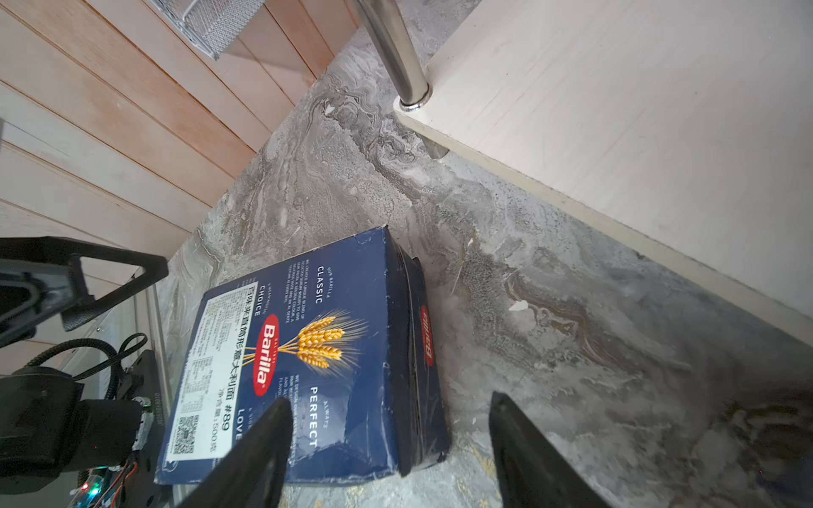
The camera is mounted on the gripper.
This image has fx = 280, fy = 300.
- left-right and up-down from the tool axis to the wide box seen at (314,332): 4.6 centimeters left, then 4.5 centimeters down
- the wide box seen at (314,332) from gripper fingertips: 10.7 centimeters
